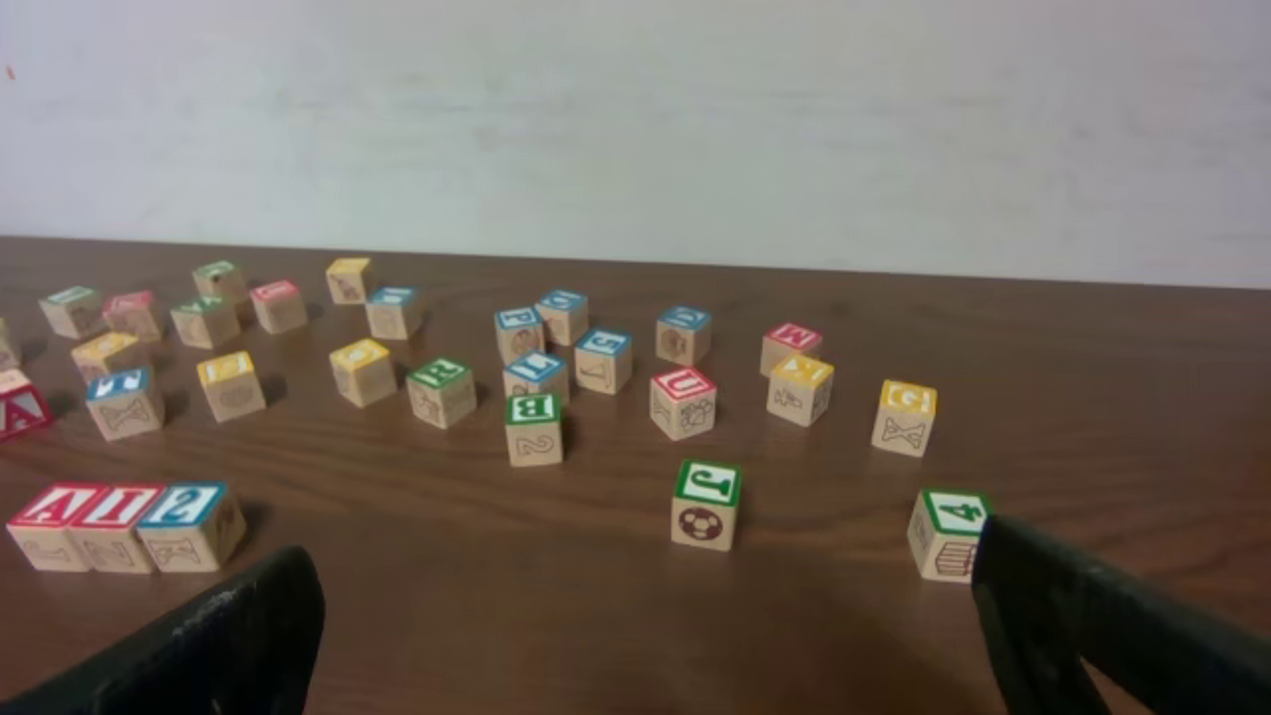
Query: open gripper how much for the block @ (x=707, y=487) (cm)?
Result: The block @ (x=707, y=487): about 3.1 cm.
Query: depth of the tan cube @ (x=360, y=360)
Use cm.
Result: Approximately 41.5 cm.
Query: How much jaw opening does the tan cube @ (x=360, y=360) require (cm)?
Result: Approximately 3.8 cm.
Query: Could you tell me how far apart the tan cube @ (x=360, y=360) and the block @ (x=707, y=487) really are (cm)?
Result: Around 24.3 cm, point to point.
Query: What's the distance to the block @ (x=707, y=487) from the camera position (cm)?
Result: About 31.3 cm from the camera.
